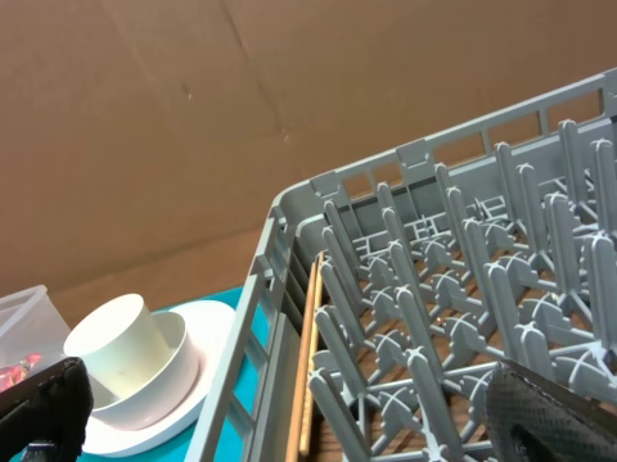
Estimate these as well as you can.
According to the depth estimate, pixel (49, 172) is 66.7 cm from the camera.
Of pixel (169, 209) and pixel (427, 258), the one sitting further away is pixel (169, 209).
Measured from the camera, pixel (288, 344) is 34.2 cm away.
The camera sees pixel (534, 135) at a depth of 45.2 cm.
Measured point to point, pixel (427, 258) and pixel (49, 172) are 61.7 cm apart.
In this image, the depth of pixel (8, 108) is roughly 61.9 cm.
